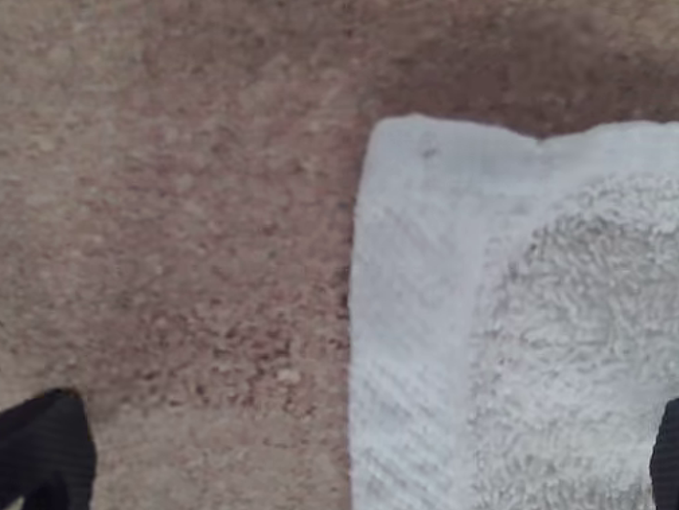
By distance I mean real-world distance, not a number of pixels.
A straight line from pixel (547, 393) to pixel (588, 30) would be 5.5 centimetres long.
Straight-line distance, pixel (404, 494) to pixel (363, 113): 5.8 centimetres.
A string stretched from pixel (499, 71) to pixel (569, 167) would measure 1.7 centimetres.
The depth of pixel (588, 30) is 9.6 centimetres.
From the lens, pixel (363, 113) is about 9.8 centimetres away.
